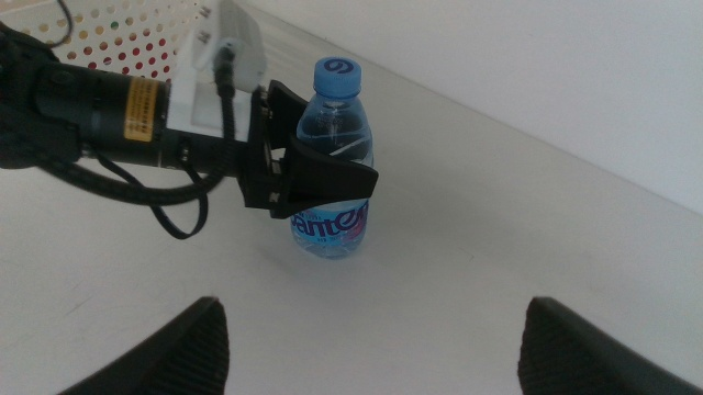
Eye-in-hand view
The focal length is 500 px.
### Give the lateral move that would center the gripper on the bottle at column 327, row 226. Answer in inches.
From here, 1.0 in to the left.

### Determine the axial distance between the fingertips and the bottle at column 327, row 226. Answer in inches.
About 9.8 in.

